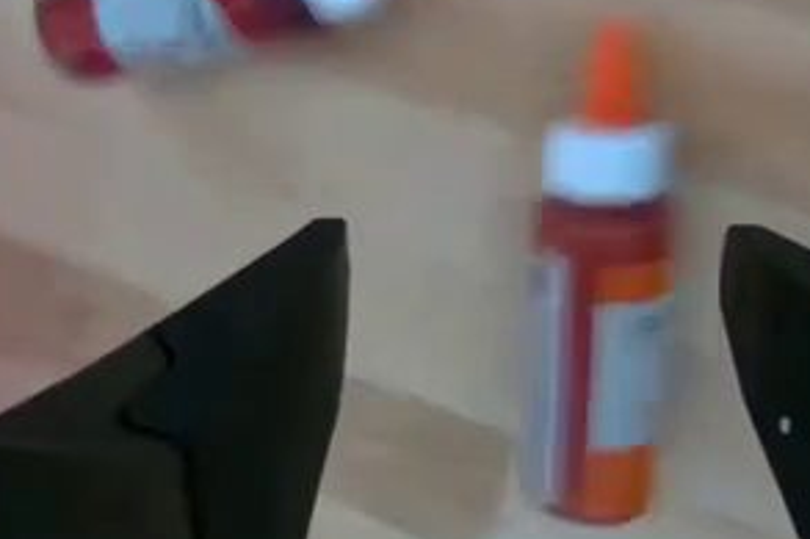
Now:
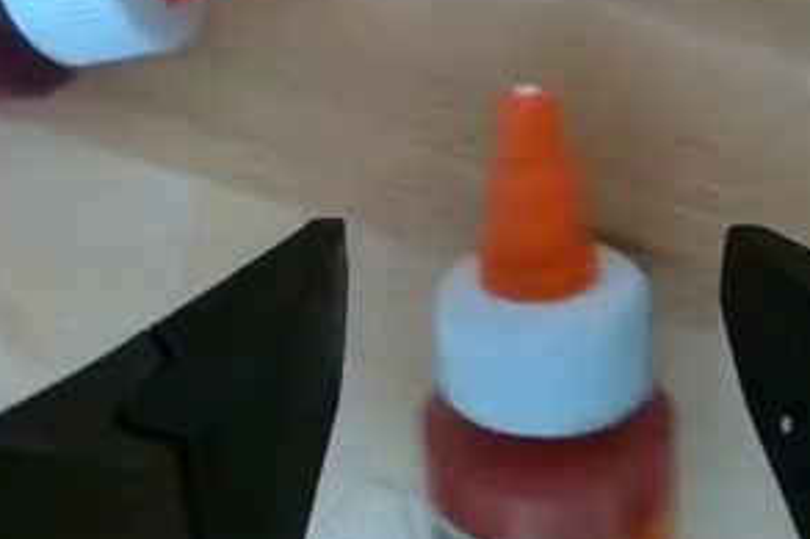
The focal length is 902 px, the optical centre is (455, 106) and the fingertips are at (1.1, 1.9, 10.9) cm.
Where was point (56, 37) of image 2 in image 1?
[322, 6]
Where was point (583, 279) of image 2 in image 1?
[639, 119]
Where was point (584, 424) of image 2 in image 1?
[615, 190]
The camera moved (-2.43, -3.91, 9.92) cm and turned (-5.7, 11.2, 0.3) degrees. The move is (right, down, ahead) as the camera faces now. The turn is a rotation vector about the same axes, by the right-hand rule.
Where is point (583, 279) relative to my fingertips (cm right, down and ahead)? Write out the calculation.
In image 1: (639, 119)
Lens distortion: small
With the camera's turn undone = (639, 119) rotated by (5.7, -11.2, -0.3) degrees = (460, 29)
Parallax in y = 29 - 279 = -250 px
Pixels from centre = 29 - 106 = -77 px
Depth = (focal length × move down - pixels from centre × move ahead) / parallax = (902 × (-3.91) - (-77) × 9.92) / (-250) = (-3526.82 - (-763.84)) / (-250) = -2762.98 / (-250) = 11.1 cm
Right of the camera = (x - centre x) × depth / focal length = (583 - 455) × 11.1 / 902 = 1.6 cm
Down from the camera = (y - centre y) × depth / focal length = (279 - 106) × 11.1 / 902 = 2.1 cm
Offset = (right, down, depth) - fingertips = (1.6, 2.1, 11.1) - (1.1, 1.9, 10.9) = (0.5, 0.2, 0.2) cm
Between the fingers? yes
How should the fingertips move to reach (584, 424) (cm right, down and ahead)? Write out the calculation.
In image 1: (615, 190)
Lens distortion: small
With the camera's turn undone = (615, 190) rotated by (5.7, -11.2, -0.3) degrees = (437, 99)
Parallax in y = 99 - 424 = -325 px
Pixels from centre = 99 - 106 = -7 px
Depth = (focal length × move down - pixels from centre × move ahead) / parallax = (902 × (-3.91) - (-7) × 9.92) / (-325) = (-3526.82 - (-69.44)) / (-325) = -3457.38 / (-325) = 10.6 cm
Right of the camera = (x - centre x) × depth / focal length = (584 - 455) × 10.6 / 902 = 1.5 cm
Down from the camera = (y - centre y) × depth / focal length = (424 - 106) × 10.6 / 902 = 3.7 cm
Offset = (right, down, depth) - fingertips = (1.5, 3.7, 10.6) - (1.1, 1.9, 10.9) = (0.4, 1.8, -0.3) cm
Between the fingers? maybe
